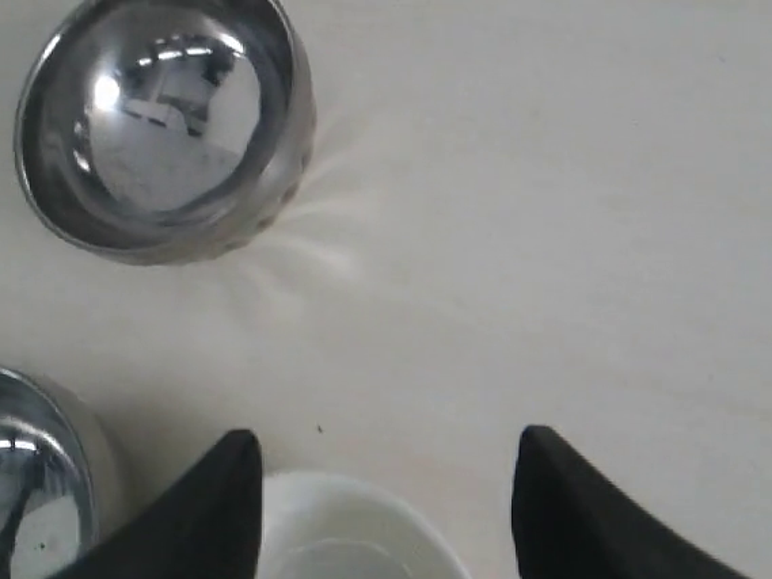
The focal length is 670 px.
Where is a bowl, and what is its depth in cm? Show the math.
Location: (166, 128)
Opposite edges: (15, 132), (312, 132)
Size in pixels = 312 − 15 = 297 px
True size ≈ 13.4 cm
Distance = focal length × true size / size in pixels = 670 × 13.4 / 297 = 30.2 cm
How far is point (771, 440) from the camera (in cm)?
24.5
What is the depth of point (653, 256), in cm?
27.5
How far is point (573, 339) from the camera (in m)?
0.274
